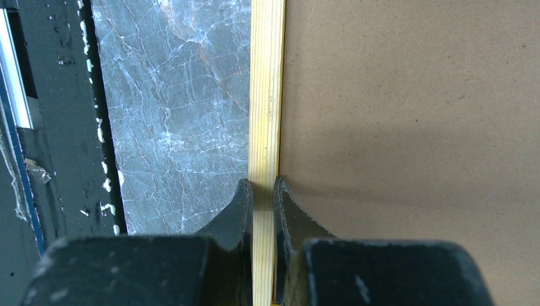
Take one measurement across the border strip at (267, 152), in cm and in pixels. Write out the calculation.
Actual span ≈ 1.6 cm
Endpoints: (249, 152), (278, 153)
Span in pixels = √((278 − 249)² + (153 − 152)²) = 29 px
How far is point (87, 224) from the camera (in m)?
0.189
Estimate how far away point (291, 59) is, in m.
0.137
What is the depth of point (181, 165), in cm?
16.9
